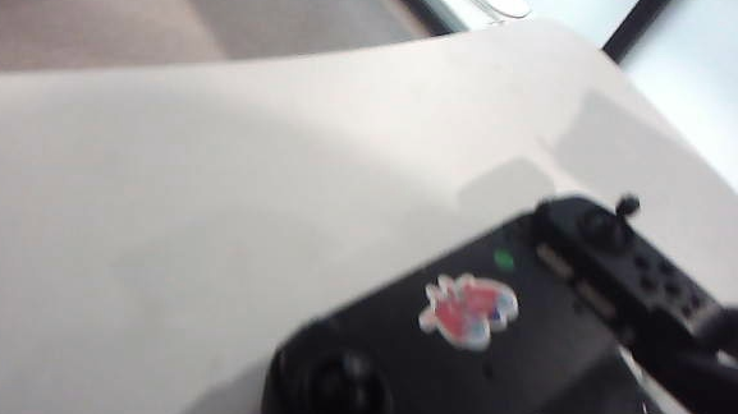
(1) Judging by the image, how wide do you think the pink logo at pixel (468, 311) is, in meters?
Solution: Around 0.039 metres.
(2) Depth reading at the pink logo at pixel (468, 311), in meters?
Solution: Around 0.254 metres.
